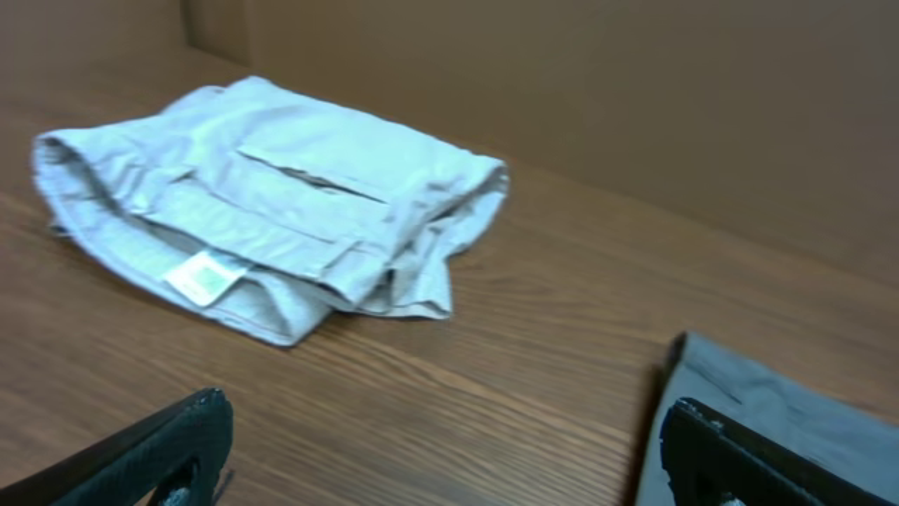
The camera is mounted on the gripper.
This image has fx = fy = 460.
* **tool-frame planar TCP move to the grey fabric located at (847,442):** right by 24.8 cm and down by 15.7 cm
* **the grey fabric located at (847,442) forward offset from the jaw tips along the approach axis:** 13.2 cm
